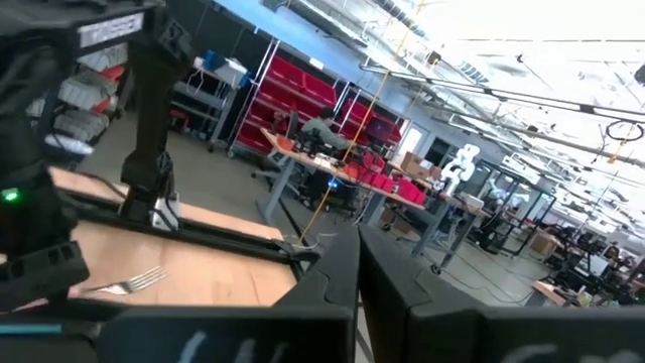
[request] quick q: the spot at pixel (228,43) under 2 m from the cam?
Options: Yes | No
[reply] No
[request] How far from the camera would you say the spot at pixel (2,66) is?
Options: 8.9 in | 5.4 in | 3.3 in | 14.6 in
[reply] 8.9 in
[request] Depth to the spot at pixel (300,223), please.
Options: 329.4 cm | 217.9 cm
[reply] 329.4 cm
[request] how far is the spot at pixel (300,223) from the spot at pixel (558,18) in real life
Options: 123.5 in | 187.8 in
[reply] 123.5 in
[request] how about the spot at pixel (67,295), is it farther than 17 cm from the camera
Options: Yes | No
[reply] Yes
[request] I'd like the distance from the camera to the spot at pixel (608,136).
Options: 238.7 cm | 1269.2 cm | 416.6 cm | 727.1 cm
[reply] 416.6 cm
